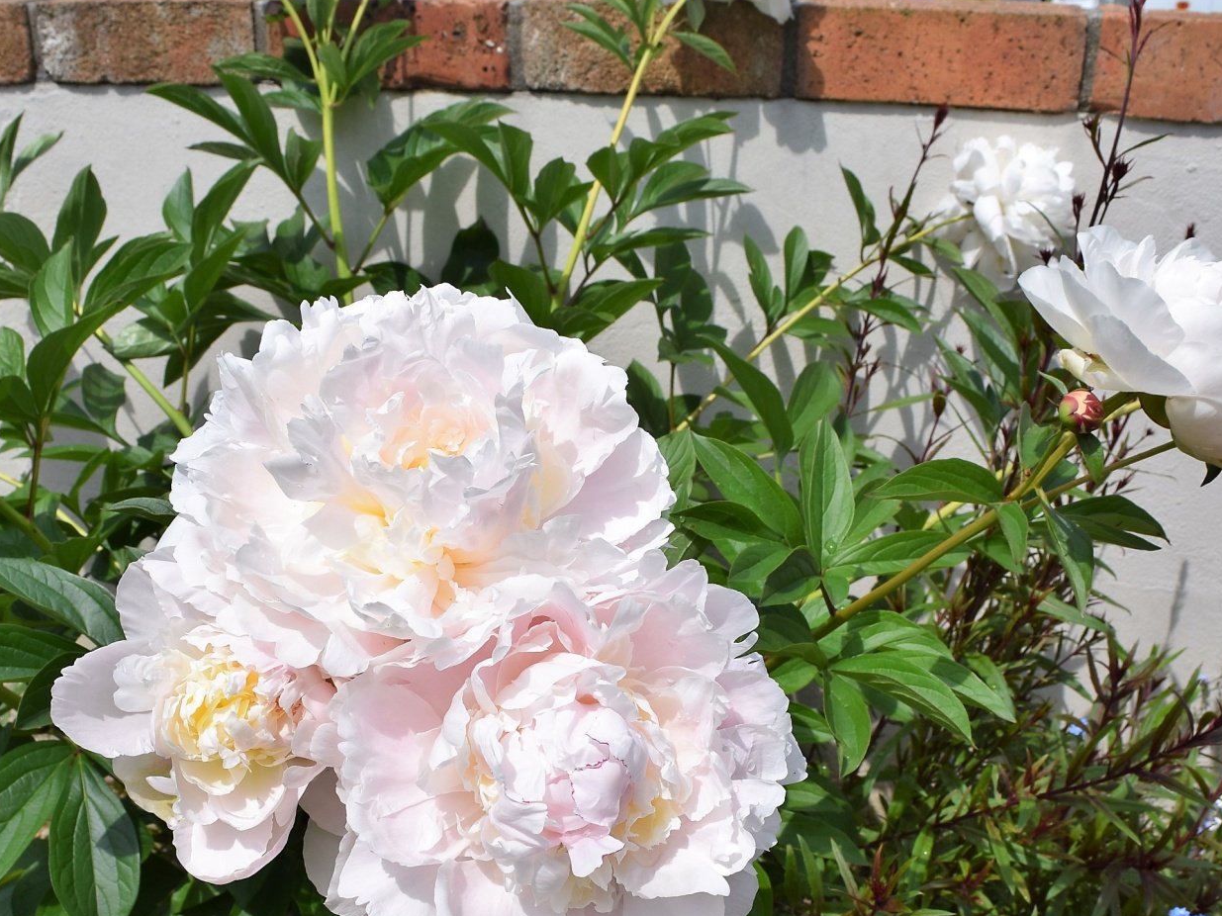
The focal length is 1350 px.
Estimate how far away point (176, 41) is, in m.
0.908
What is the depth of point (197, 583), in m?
0.431
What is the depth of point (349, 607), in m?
0.410
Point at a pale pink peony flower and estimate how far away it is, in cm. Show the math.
Location: (411, 481)
Opposite edges: (163, 537), (650, 439)
Span in the image = √((650 − 163)² + (537 − 439)²) = 497 px
Physical span ≈ 15.6 cm
Distance = focal length × physical span ÷ span in the image = 1350 × 15.6 ÷ 497 = 42.4 cm
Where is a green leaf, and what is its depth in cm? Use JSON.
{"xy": [93, 853], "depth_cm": 54.5}
